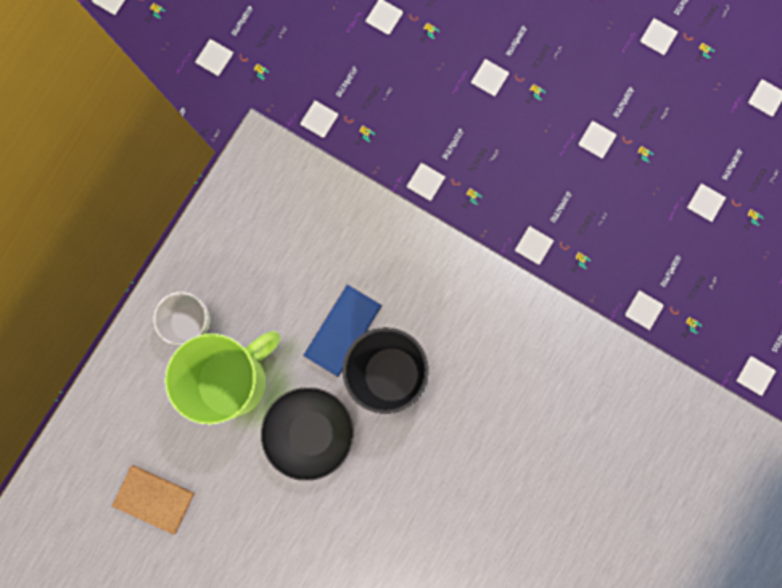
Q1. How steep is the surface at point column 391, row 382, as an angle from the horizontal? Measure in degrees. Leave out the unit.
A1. 0

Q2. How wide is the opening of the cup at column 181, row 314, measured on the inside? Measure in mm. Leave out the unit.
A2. 53

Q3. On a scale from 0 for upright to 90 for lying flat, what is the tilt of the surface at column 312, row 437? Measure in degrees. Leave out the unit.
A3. 90

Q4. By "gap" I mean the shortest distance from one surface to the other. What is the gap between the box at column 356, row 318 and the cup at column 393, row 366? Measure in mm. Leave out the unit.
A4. 12

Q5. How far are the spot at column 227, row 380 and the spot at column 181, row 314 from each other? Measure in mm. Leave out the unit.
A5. 91

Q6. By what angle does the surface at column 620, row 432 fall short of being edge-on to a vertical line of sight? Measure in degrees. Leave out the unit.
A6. 90

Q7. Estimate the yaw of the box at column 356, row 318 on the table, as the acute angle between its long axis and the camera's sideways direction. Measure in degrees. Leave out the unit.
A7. 59

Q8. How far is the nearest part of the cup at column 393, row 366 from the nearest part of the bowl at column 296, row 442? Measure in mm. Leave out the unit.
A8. 19

